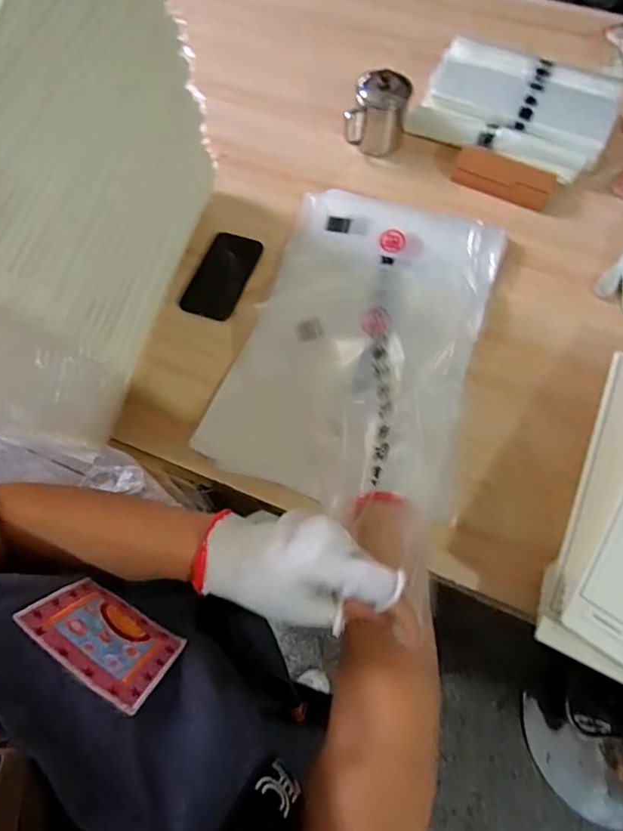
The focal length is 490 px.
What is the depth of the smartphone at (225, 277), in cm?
73.2
